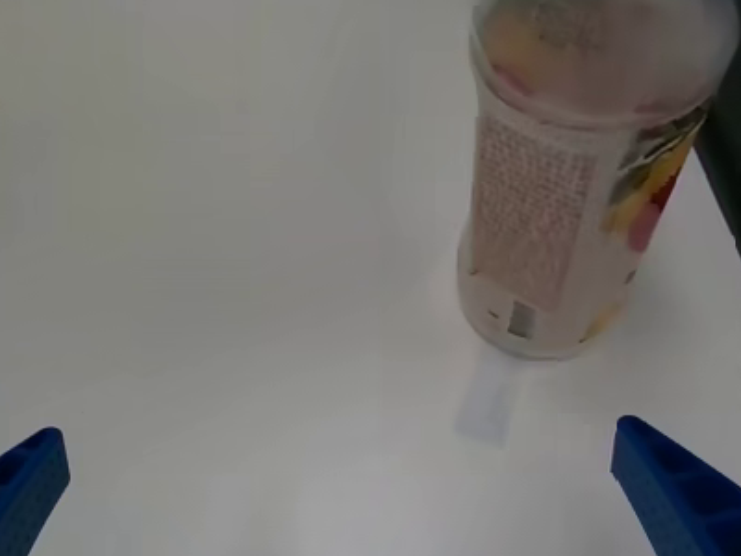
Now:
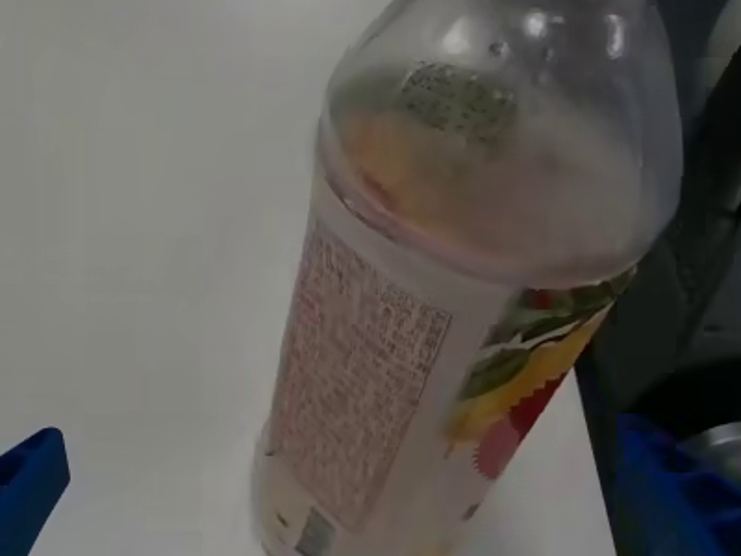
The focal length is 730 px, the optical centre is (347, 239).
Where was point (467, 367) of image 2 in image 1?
[611, 186]
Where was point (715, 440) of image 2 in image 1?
out of view
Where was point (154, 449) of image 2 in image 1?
[382, 289]
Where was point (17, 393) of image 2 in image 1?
[273, 275]
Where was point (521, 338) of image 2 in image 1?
[643, 157]
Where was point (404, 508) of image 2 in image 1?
[583, 285]
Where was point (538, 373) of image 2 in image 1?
[661, 174]
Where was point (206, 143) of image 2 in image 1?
[334, 37]
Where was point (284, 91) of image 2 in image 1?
out of view
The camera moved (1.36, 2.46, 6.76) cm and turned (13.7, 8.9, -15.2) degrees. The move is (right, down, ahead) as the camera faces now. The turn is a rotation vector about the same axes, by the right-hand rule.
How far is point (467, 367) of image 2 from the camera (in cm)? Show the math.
Match in image 1: (611, 186)
Lens distortion: small
Corrected for the turn = (611, 186) rotated by (-13.7, -8.9, 15.2) degrees = (475, 414)
Shift in y = 414 - 367 = 47 px
Pixels from centre = 414 - 239 = 175 px
Depth = (focal length * move down - pixels from centre * move ahead) / shift = (730 * 2.46 - 175 * 6.76) / 47 = (1795.8 - 1183) / 47 = 612.8 / 47 = 13.0 cm
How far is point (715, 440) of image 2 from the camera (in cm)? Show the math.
Match in image 1: out of view, so can't triangulate
Depth by eye ~ 42.3 cm
